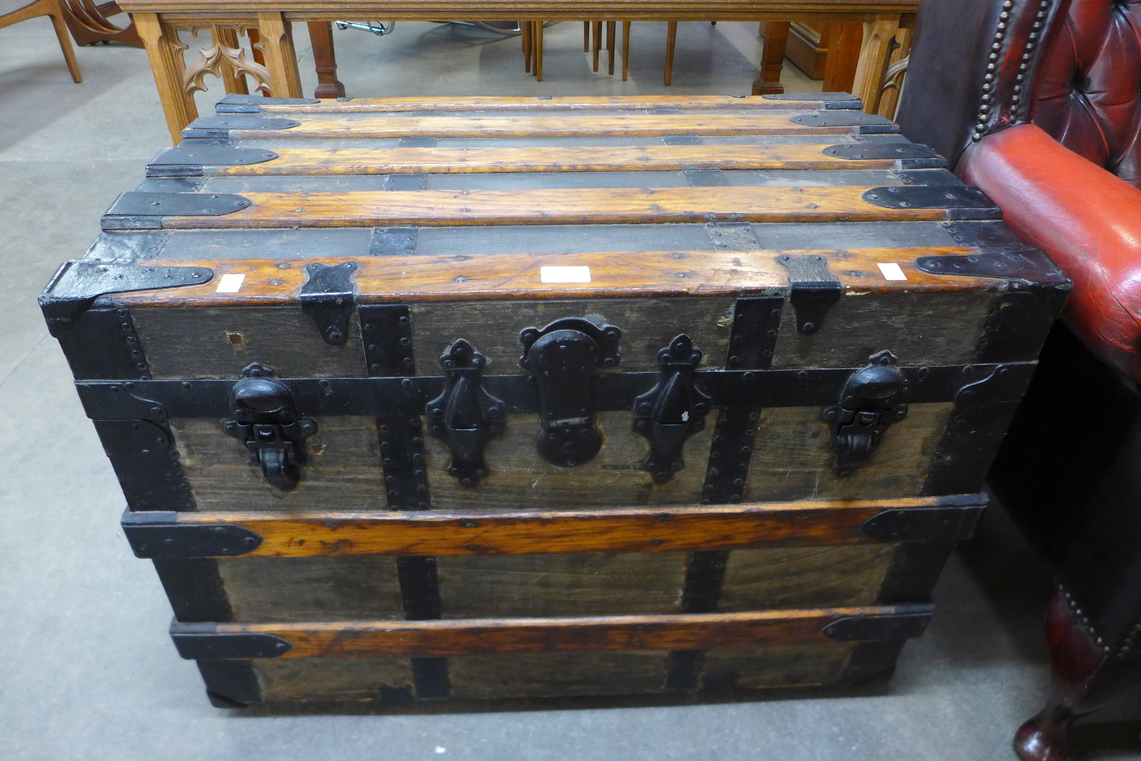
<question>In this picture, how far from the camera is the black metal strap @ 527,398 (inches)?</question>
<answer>38.0 in</answer>
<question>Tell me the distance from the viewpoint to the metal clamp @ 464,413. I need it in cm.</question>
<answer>95.2 cm</answer>
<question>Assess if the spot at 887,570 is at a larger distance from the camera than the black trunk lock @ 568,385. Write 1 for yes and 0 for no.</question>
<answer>1</answer>
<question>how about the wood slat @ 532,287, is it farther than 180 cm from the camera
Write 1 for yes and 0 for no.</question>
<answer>0</answer>
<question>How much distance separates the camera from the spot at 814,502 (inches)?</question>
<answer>42.1 in</answer>
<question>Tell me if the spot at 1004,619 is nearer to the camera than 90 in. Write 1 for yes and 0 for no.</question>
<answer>1</answer>
